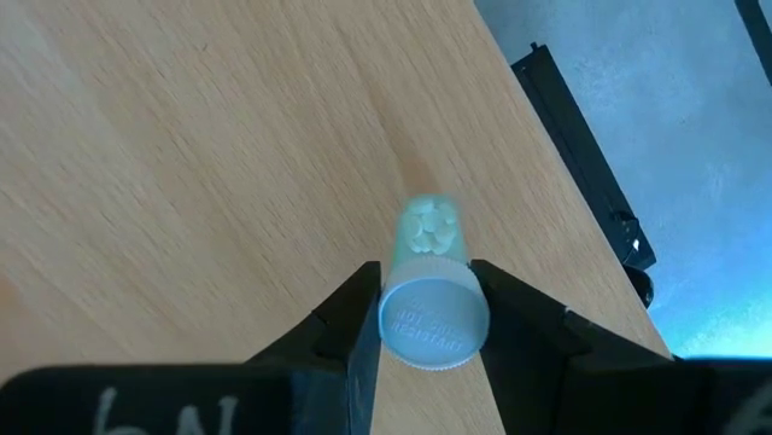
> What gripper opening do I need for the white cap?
24mm
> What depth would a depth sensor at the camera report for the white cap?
86mm
